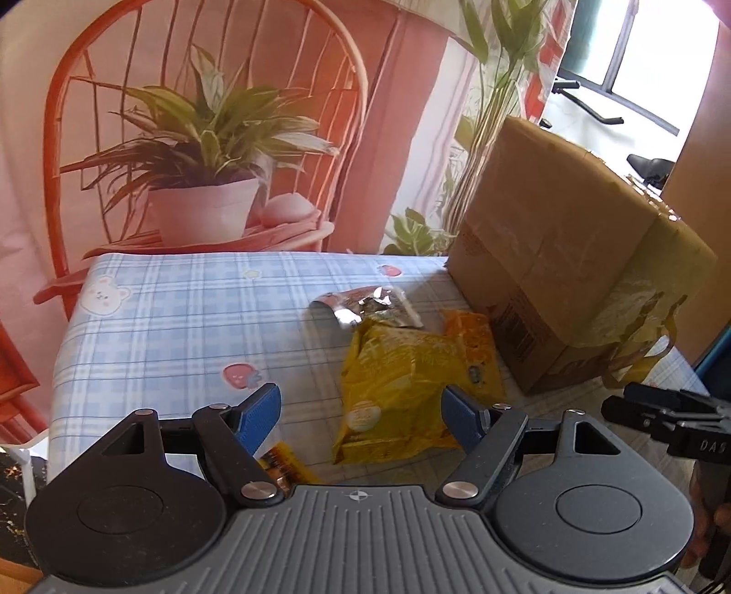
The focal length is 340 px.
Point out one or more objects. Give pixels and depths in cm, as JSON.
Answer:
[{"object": "crumpled yellow snack bag", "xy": [398, 389], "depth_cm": 20.2}, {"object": "silver foil packet", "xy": [370, 306], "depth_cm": 33.2}, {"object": "orange snack pack", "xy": [475, 347], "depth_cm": 29.7}, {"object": "blue checked tablecloth", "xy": [183, 320], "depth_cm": 27.6}, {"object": "cardboard box", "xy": [562, 256], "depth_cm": 25.2}, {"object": "small yellow-orange packet", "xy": [283, 466], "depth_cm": 20.0}]

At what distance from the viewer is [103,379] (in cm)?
21.1

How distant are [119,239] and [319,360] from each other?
0.949 ft

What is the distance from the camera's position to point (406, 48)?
1.203 ft

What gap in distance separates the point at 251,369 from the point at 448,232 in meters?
0.568

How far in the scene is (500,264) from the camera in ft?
1.082

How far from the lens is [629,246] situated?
19.0 centimetres

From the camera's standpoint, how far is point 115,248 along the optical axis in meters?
0.336

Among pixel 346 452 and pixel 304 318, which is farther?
pixel 304 318

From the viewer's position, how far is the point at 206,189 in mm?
359

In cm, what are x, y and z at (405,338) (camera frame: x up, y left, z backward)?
(-2.1, -3.2, -23.8)

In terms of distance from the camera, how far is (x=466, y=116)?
1.709 ft

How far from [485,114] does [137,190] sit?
1.907 ft

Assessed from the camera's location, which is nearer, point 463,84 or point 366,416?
point 366,416

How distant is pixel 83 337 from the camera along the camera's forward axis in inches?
9.03

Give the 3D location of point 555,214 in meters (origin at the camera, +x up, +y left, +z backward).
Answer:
(0.082, -0.171, -0.255)

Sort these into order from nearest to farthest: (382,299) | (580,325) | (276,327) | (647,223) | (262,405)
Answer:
(262,405)
(647,223)
(580,325)
(276,327)
(382,299)

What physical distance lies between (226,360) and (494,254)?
0.914 ft
